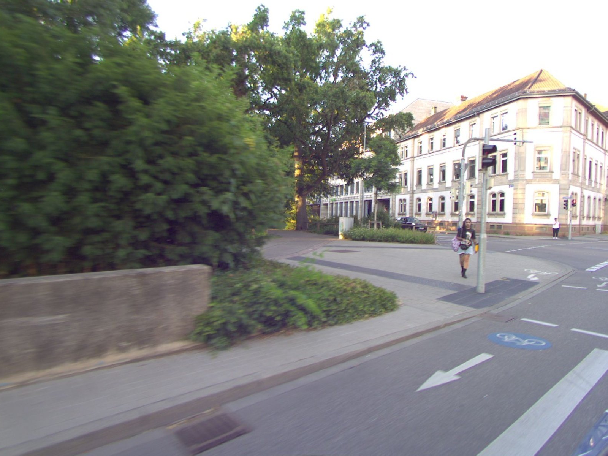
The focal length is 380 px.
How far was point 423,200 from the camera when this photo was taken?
48.5 metres

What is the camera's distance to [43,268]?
436 centimetres

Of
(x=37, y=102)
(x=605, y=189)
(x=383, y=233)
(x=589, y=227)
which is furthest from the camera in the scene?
(x=605, y=189)

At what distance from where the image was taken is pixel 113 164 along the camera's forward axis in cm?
430

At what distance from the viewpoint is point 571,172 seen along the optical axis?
31.9 metres

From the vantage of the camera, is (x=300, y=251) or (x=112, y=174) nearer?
(x=112, y=174)

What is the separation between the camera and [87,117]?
13.9 ft

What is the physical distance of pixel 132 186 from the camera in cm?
445

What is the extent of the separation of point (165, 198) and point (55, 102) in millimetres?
1469

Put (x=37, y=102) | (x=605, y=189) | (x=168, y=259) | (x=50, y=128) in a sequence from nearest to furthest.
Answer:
(x=50, y=128) → (x=37, y=102) → (x=168, y=259) → (x=605, y=189)

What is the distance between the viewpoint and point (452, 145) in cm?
4276

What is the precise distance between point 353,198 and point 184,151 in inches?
2661

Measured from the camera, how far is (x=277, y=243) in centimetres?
1780

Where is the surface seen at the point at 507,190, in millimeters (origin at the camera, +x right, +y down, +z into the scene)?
(19015, -3412, 34729)

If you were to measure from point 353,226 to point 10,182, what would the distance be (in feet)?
71.3

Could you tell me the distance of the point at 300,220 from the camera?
3543 cm

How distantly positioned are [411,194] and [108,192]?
49764 mm

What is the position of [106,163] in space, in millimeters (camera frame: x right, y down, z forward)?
(-2156, -683, 4190)

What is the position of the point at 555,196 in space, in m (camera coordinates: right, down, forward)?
(21.95, -2.68, 32.25)

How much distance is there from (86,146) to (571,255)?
1720cm

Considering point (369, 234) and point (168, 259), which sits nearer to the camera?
point (168, 259)

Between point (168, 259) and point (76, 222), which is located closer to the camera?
point (76, 222)

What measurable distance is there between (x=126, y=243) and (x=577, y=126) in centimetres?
3940
